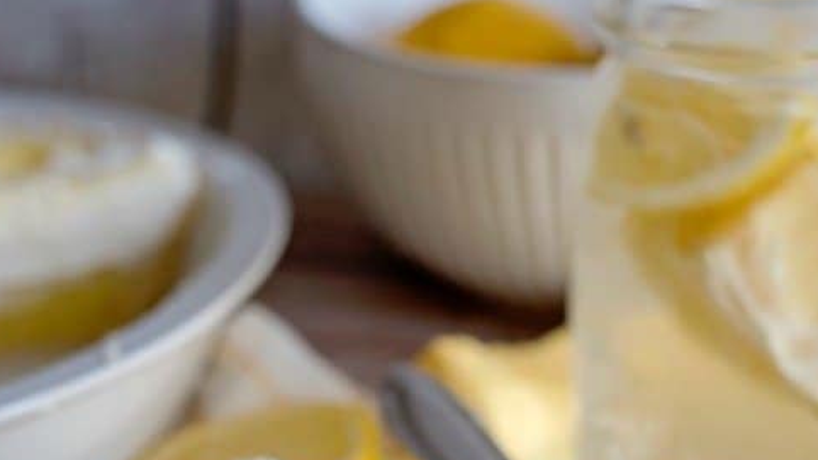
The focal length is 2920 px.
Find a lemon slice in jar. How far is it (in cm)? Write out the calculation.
Position in the image: (805, 270)
Edges: (812, 138), (812, 403)
Size in pixels = 403 − 138 = 265 px
Actual size ≈ 4.8 cm
Distance = focal length × actual size ÷ size in pixels = 2920 × 4.8 ÷ 265 = 52.9 cm
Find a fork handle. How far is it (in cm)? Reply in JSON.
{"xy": [459, 445], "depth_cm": 53.0}
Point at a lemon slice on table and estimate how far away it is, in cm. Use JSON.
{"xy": [218, 452], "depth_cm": 59.0}
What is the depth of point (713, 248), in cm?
53.4
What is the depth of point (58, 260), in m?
0.650
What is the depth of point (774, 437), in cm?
55.1
